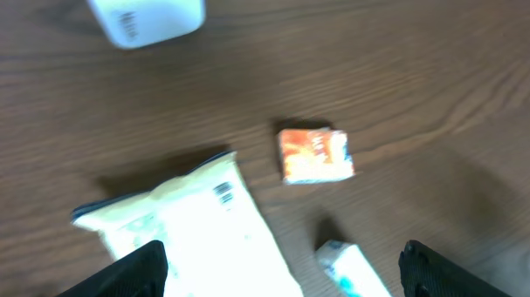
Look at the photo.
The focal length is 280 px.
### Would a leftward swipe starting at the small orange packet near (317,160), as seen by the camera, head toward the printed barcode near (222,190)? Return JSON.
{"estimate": "yes"}

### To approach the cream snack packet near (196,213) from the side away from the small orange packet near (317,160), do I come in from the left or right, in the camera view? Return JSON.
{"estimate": "left"}

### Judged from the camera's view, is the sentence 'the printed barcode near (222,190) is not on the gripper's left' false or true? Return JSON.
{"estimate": "false"}

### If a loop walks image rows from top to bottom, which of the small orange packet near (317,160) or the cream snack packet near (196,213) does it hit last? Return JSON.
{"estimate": "the cream snack packet"}

